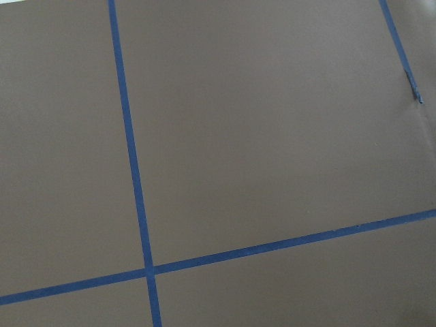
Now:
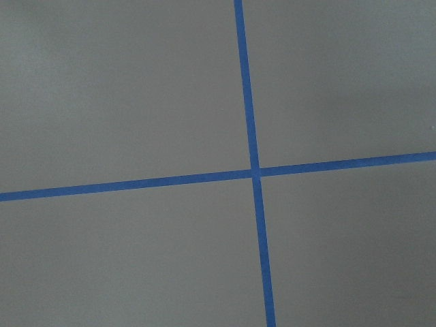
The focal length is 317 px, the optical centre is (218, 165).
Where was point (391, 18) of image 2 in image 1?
[262, 118]
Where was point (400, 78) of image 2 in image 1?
[274, 170]
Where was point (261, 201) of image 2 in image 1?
[157, 300]
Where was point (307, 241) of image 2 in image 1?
out of view
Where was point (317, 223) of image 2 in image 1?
[211, 316]
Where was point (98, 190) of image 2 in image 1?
out of view
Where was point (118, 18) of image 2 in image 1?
[12, 130]
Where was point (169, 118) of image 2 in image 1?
[63, 225]
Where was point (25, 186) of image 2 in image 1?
out of view
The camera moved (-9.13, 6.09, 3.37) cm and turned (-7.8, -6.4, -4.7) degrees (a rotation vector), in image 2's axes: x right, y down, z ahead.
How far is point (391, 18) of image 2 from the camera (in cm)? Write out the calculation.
Same point in image 1: (262, 118)
Lens distortion: small
Corrected for the turn = (262, 118) rotated by (7.8, 6.4, 4.7) degrees = (307, 77)
Shift in x = 307 - 391 = -84 px
Pixels from centre = 307 - 218 = 89 px
Depth = (focal length * move right - pixels from centre * move ahead) / shift = (317 * (-9.13) - 89 * 3.37) / (-84) = (-2894.21 - 299.93) / (-84) = -3194.14 / (-84) = 38.0 cm
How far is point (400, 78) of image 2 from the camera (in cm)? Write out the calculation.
Same point in image 1: (274, 170)
Lens distortion: small
Corrected for the turn = (274, 170) rotated by (7.8, 6.4, 4.7) degrees = (313, 132)
Shift in x = 313 - 400 = -87 px
Pixels from centre = 313 - 218 = 95 px
Depth = (focal length * move right - pixels from centre * move ahead) / shift = (317 * (-9.13) - 95 * 3.37) / (-87) = (-2894.21 - 320.15) / (-87) = -3214.36 / (-87) = 36.9 cm
